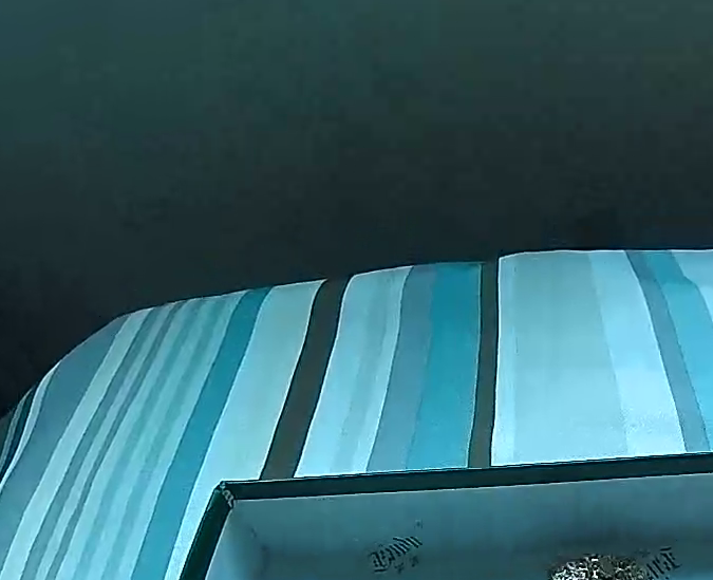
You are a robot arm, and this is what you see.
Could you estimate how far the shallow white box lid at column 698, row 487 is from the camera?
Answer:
0.151 m.
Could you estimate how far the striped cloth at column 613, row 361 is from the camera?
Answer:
0.239 m.
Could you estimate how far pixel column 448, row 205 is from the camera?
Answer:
0.576 m.
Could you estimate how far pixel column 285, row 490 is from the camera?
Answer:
0.185 m.
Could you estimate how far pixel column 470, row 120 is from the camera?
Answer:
0.529 m.
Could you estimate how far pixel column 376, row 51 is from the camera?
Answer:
0.509 m.
